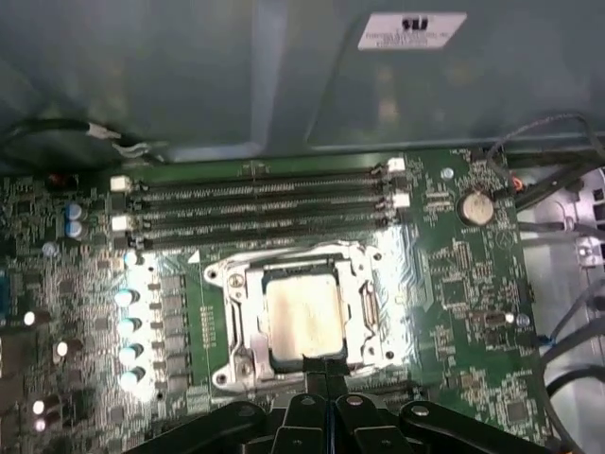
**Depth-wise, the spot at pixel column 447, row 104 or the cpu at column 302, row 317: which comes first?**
the spot at pixel column 447, row 104

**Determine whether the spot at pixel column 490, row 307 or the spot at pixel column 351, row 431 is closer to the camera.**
the spot at pixel column 351, row 431

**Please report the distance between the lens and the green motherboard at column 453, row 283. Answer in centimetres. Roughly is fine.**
23 cm

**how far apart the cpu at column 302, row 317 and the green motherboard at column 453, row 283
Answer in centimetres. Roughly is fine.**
10 cm

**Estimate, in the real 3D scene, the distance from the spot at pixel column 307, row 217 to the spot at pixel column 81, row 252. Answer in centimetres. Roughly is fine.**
12 cm

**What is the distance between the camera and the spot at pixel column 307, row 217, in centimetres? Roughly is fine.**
22 cm

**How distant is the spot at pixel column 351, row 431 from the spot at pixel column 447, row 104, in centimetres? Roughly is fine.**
15 cm

